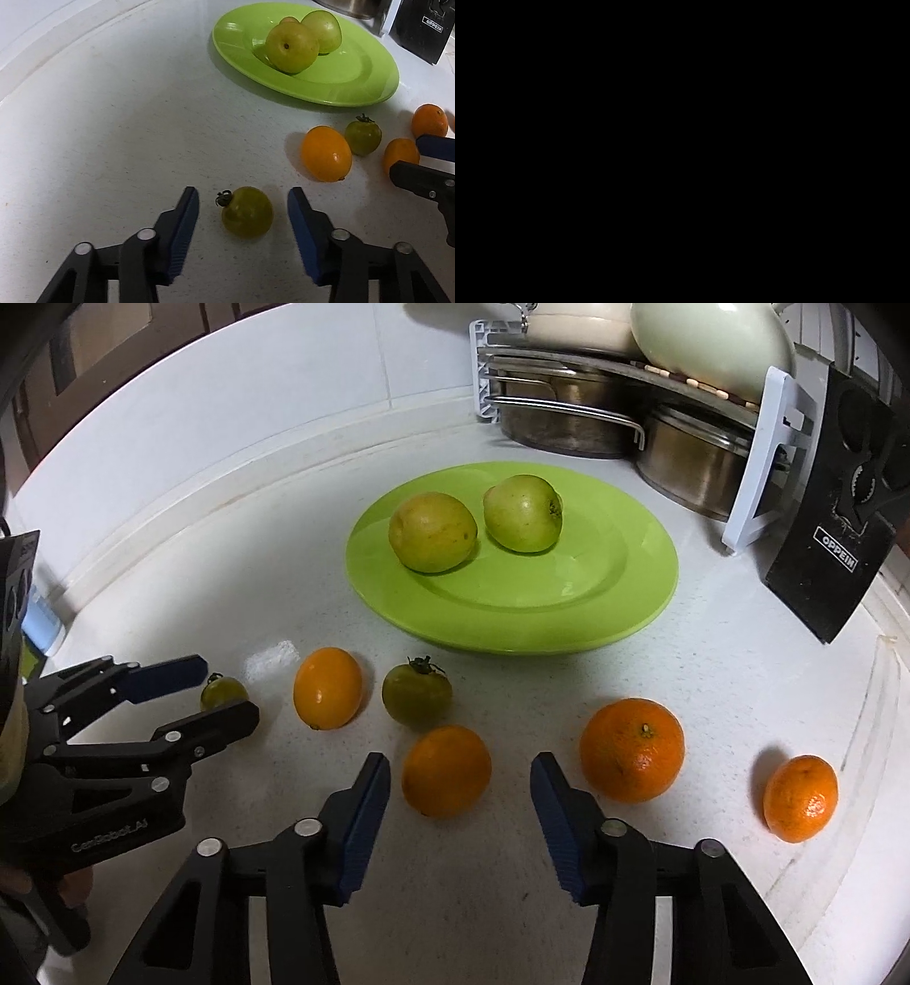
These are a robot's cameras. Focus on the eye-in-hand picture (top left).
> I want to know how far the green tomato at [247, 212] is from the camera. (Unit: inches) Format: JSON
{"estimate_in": 4.3}
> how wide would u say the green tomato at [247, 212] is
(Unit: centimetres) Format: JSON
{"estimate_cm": 2.8}
